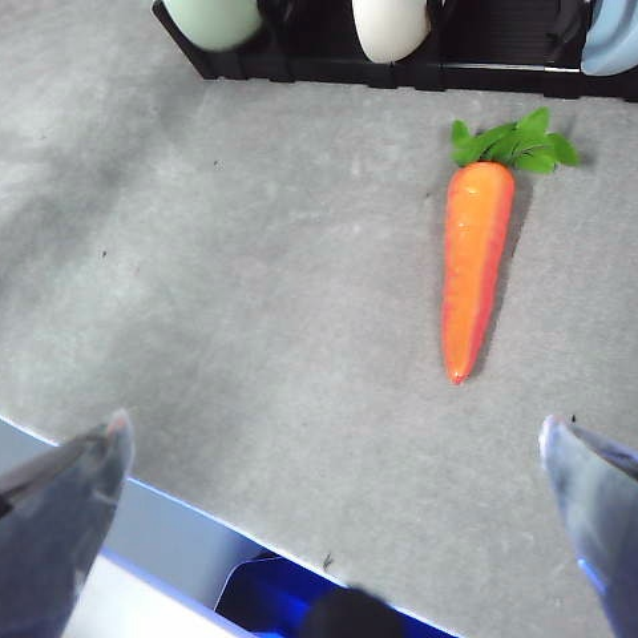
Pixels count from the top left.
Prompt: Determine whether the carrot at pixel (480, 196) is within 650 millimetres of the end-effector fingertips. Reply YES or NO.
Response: YES.

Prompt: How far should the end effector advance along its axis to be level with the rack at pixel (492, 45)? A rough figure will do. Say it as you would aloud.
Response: Three hundred sixty-nine millimetres.

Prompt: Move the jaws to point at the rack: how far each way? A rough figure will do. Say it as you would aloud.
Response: One hundred twelve millimetres to the right / ninety-eight millimetres up.

